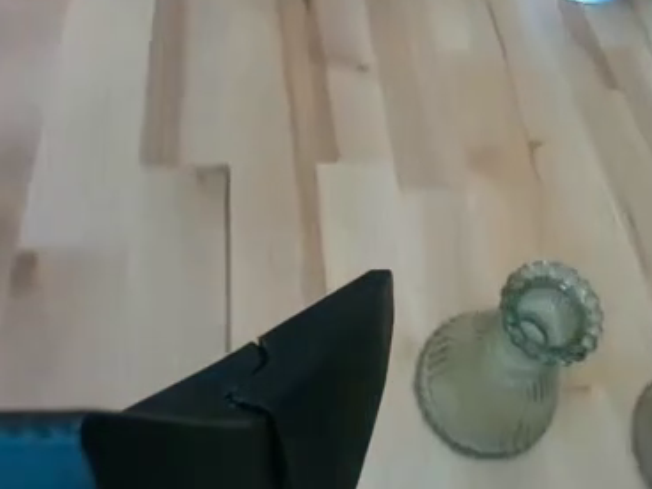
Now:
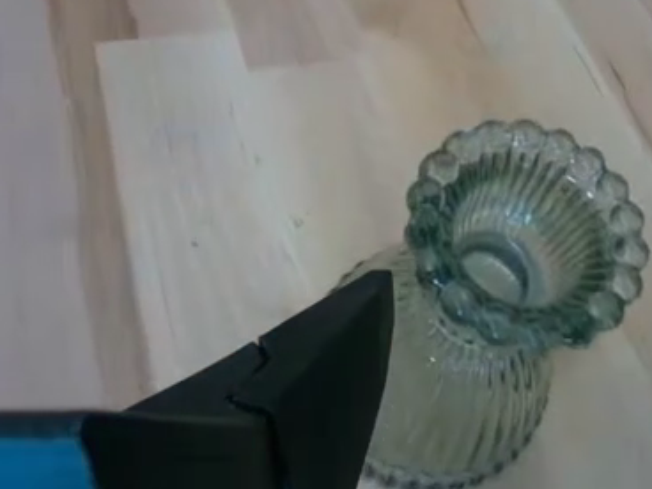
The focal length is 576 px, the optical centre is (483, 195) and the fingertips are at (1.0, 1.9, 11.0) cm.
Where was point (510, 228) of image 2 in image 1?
[543, 311]
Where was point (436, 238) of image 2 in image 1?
[511, 313]
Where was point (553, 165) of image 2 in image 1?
[566, 285]
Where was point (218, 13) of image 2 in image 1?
[385, 151]
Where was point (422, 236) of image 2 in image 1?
[507, 309]
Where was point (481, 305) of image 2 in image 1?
[526, 341]
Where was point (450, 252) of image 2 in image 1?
[517, 317]
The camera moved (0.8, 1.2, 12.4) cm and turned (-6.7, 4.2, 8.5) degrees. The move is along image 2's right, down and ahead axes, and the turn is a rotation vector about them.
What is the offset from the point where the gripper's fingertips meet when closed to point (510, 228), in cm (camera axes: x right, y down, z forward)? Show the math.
Same point in image 1: (543, 311)
Lens distortion: small
Without the rotation = (543, 311) rotated by (6.7, -4.2, -8.5) degrees = (511, 235)
Shift in y = 235 - 228 = 7 px, too small to triangulate
Estimated depth: about 10.6 cm
Right of the camera = (x - centre x) * depth / focal length = (510 - 483) * 10.6 / 576 = 0.5 cm
Down from the camera = (y - centre y) * depth / focal length = (228 - 195) * 10.6 / 576 = 0.6 cm
Offset = (right, down, depth) - fingertips = (0.5, 0.6, 10.6) - (1.0, 1.9, 11.0) = (-0.5, -1.3, -0.4) cm
Between the fingers? maybe
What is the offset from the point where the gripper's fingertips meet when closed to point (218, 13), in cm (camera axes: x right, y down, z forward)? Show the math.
Same point in image 1: (385, 151)
Lens distortion: small
Without the rotation = (385, 151) rotated by (6.7, -4.2, -8.5) degrees = (329, 100)
Shift in x = 329 - 218 = 111 px
Pixels from centre = 329 - 483 = -154 px
Depth = (focal length * move right - pixels from centre * move ahead) / shift = (576 * 0.8 - (-154) * 12.4) / 111 = (460.8 - (-1909.6)) / 111 = 2370.4 / 111 = 21.4 cm
Right of the camera = (x - centre x) * depth / focal length = (218 - 483) * 21.4 / 576 = -9.8 cm
Down from the camera = (y - centre y) * depth / focal length = (13 - 195) * 21.4 / 576 = -6.8 cm
Offset = (right, down, depth) - fingertips = (-9.8, -6.8, 21.4) - (1.0, 1.9, 11.0) = (-10.8, -8.7, 10.4) cm
Between the fingers? no
